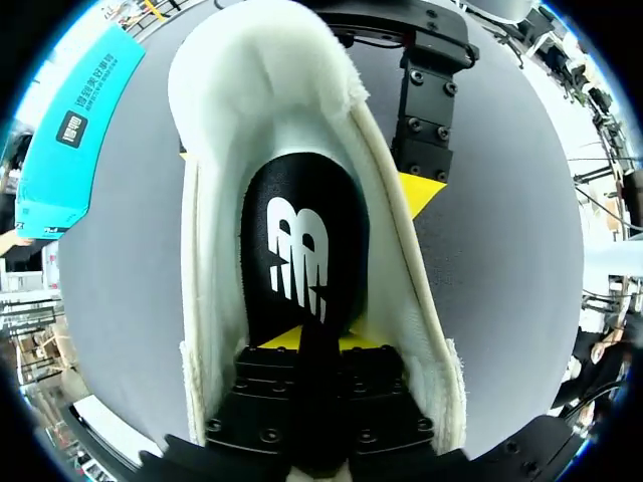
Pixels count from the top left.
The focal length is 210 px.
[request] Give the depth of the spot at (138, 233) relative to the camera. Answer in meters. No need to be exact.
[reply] 0.15 m
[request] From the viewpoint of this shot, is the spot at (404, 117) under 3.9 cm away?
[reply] no
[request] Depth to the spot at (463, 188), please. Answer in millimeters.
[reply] 127 mm
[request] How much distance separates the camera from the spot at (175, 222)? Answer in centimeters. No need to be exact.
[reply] 15 cm
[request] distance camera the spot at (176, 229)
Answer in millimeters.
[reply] 148 mm
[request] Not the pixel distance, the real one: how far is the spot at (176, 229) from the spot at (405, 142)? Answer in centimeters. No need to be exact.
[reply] 17 cm
